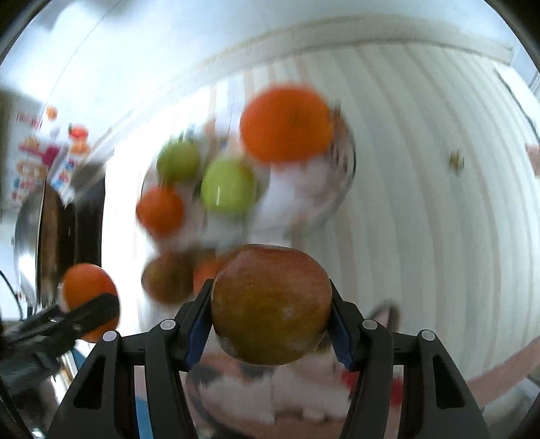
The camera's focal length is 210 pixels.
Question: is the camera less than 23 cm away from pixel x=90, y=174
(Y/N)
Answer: N.

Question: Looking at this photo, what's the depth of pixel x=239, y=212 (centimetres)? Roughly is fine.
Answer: 20

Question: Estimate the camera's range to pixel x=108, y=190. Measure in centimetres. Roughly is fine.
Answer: 37

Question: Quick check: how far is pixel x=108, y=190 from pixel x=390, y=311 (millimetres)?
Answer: 551

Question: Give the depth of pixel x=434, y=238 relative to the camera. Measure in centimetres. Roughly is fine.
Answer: 16

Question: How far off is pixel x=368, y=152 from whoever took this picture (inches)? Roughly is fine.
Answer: 8

